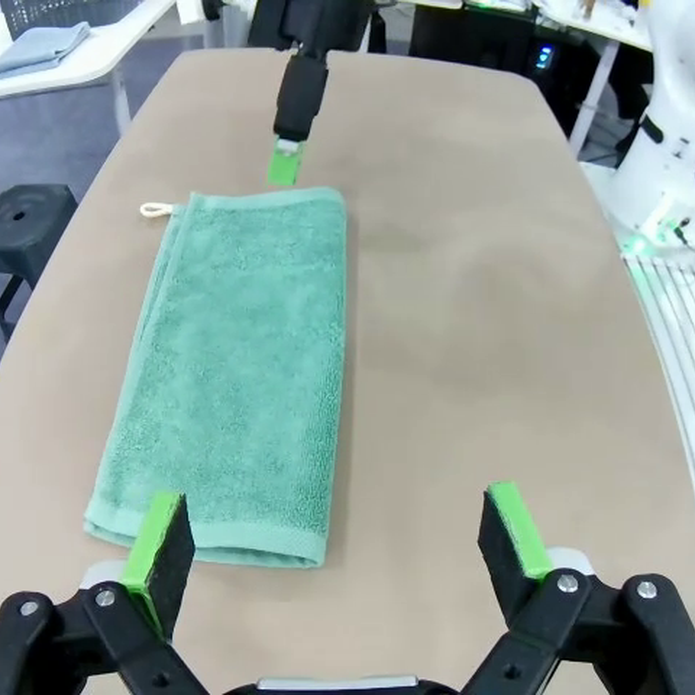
Determine the physical width of the towel seen at (236, 393). Use cm. Roughly is fine. Answer in a sentence.
It's about 17 cm across.
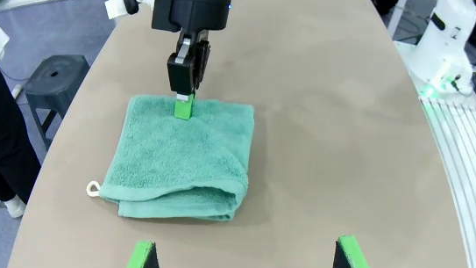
Determine the physical width of the mint green towel seen at (187, 158). Use cm. Roughly is fine. Answer in a sentence.
It's about 18 cm across.
